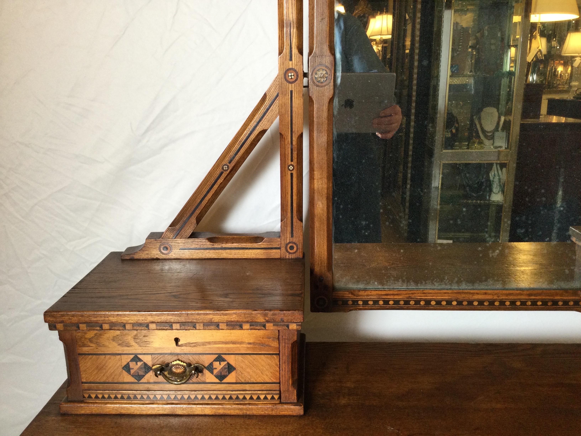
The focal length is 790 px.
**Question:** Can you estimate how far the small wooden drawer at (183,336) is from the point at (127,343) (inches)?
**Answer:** 2.5 inches

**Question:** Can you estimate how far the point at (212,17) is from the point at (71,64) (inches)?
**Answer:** 7.5 inches

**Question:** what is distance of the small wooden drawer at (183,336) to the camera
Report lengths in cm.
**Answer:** 88.0 centimetres

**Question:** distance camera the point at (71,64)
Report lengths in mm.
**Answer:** 1013 millimetres

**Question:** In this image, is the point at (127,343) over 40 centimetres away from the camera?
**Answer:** yes

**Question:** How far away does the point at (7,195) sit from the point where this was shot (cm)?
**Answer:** 106.3 centimetres

